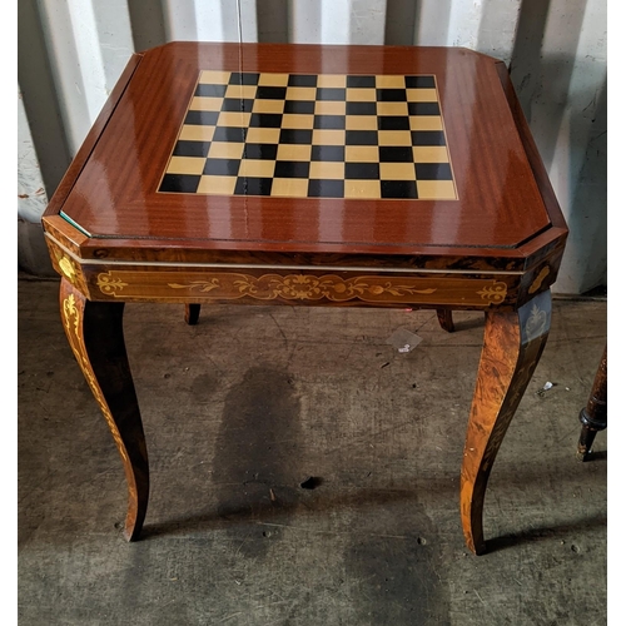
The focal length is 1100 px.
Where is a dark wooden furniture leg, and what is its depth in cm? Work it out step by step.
Position in the image: (110, 388)
Opposite edges: (68, 281), (140, 531)
Size in pixels = √((140 − 68)² + (531 − 281)²) = 260 px
Real size ≈ 43.2 cm
Depth = focal length × real size / size in pixels = 1100 × 43.2 / 260 = 182.8 cm
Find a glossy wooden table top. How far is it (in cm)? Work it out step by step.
Position in the image: (296, 219)
Opposite edges: (74, 163), (536, 159)
Size in pixels = √((536 − 74)² + (163 − 159)²) = 462 px
Real size ≈ 74.6 cm
Depth = focal length × real size / size in pixels = 1100 × 74.6 / 462 = 177.6 cm
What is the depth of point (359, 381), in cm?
241.2
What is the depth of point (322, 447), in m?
2.264
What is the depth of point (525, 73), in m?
2.309
